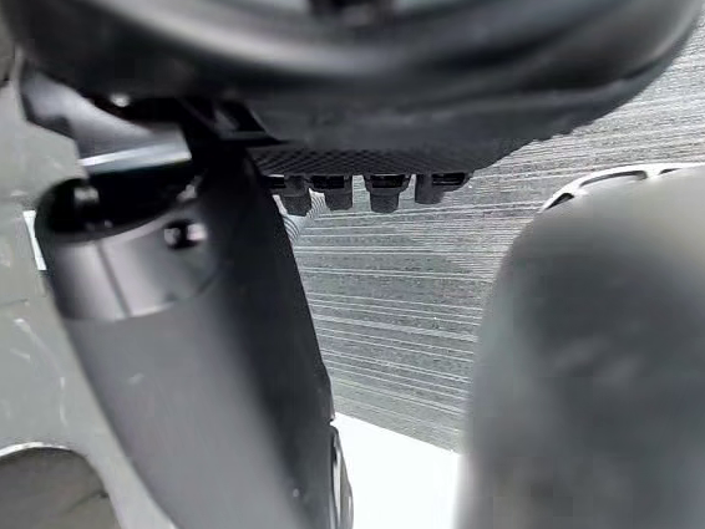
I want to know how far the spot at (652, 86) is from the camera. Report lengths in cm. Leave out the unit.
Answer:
45.4
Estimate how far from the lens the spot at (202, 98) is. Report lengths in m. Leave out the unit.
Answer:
0.053
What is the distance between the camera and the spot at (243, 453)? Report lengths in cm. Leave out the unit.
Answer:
5.8
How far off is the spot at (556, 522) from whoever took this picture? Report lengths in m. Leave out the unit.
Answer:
0.107
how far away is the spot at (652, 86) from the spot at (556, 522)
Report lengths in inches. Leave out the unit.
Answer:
21.5
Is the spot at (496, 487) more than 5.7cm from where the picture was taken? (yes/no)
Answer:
yes
